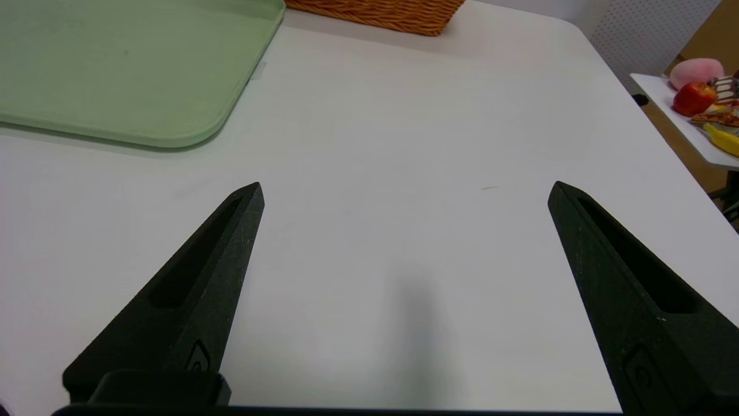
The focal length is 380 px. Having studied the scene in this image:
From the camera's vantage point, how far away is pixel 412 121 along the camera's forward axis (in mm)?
319

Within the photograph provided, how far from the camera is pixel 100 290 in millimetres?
177

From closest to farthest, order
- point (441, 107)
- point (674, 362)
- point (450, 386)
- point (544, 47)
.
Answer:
point (674, 362), point (450, 386), point (441, 107), point (544, 47)

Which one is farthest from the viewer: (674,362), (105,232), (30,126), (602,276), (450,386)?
(30,126)

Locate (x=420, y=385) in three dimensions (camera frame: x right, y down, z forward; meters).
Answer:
(0.022, 0.079, 0.173)

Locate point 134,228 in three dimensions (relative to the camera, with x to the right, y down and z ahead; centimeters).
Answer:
(-12.9, 0.8, 20.3)

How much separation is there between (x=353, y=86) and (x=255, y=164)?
0.447 ft

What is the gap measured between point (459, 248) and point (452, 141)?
112 mm

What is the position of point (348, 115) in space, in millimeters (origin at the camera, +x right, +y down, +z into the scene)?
(-20, -80, 309)

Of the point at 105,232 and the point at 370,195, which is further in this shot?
the point at 370,195

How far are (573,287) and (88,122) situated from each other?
0.331 meters

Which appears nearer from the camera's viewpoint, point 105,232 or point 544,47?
point 105,232

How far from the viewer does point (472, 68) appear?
413 millimetres

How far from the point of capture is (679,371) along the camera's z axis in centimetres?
6.9

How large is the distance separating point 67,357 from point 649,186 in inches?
15.97

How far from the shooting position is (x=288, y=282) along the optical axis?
19.6 centimetres

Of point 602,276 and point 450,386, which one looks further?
point 450,386

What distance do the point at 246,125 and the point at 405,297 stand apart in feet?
0.571

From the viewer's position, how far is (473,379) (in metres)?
0.179

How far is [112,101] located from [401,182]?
216mm

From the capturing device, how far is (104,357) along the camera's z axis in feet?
0.219

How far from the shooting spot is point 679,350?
0.069 m

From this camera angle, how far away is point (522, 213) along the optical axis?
264 mm
